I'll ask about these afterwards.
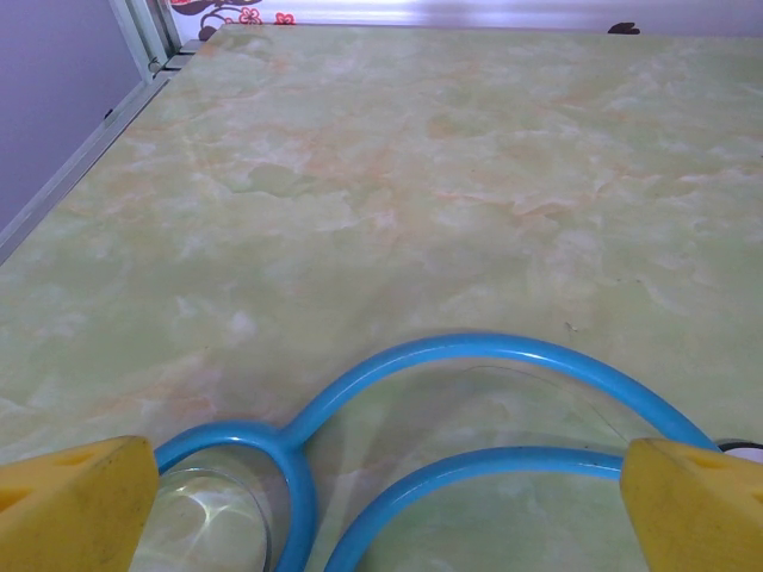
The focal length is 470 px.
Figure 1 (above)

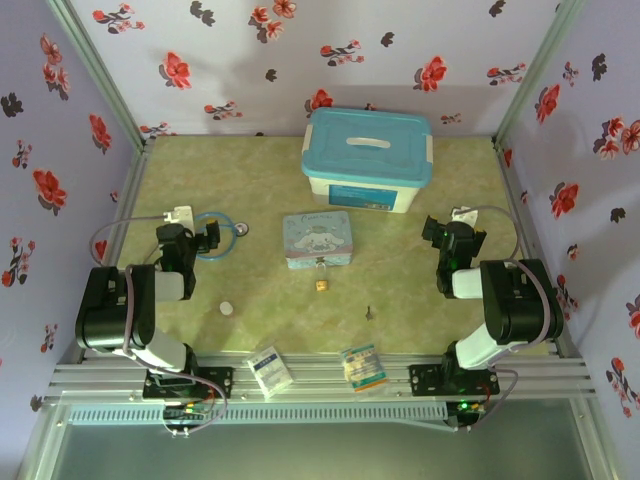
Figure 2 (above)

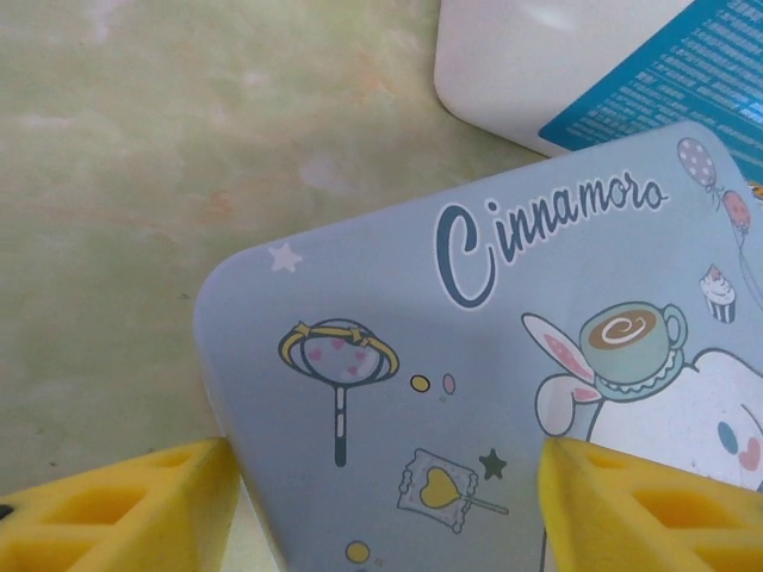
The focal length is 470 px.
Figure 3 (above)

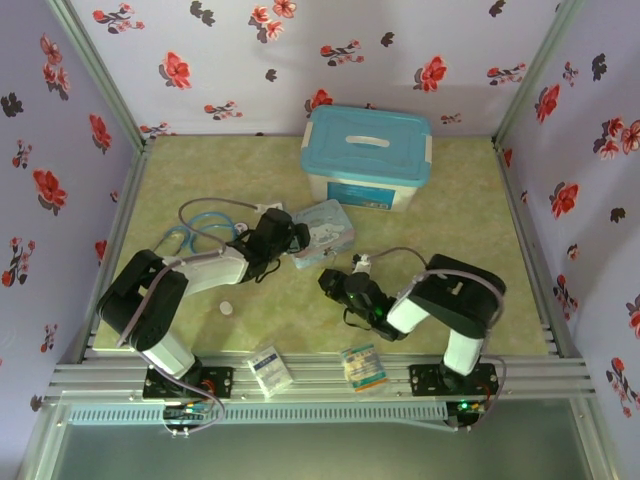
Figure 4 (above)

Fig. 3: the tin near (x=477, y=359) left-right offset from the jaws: Right: 2 cm.
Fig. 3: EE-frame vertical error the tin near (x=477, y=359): Up: 1 cm.
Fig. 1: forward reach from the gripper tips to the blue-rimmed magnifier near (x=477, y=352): 7 cm.
